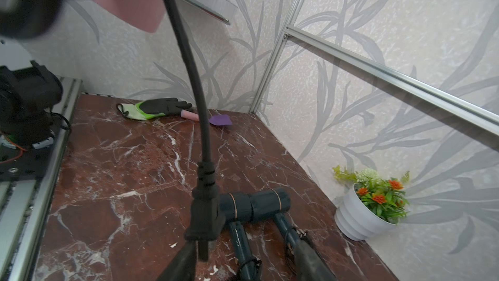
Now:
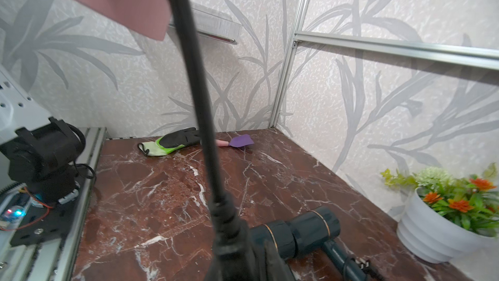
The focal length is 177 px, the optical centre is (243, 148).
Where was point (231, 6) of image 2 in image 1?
out of view
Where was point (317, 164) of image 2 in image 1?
[285, 153]
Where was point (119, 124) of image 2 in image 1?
[97, 80]
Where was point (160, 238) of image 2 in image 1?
[134, 193]
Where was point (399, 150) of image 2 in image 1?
[350, 152]
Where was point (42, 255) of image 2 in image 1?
[16, 192]
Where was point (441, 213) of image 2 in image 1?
[365, 203]
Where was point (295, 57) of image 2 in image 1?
[283, 50]
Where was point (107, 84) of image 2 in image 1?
[87, 34]
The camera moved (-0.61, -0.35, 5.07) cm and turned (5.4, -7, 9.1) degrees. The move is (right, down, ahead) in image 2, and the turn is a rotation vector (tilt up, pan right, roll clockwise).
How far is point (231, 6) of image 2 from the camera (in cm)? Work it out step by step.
In image 1: out of view, so can't triangulate
Estimated depth ≈ 62.8 cm
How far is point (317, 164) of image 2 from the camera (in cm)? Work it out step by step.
In image 1: (285, 153)
Lens distortion: small
Without the rotation = (285, 153) rotated by (-5.4, 7, -9.1) degrees = (311, 161)
Parallax in x = 311 - 317 = -6 px, too small to triangulate
Estimated depth ≈ 66.9 cm
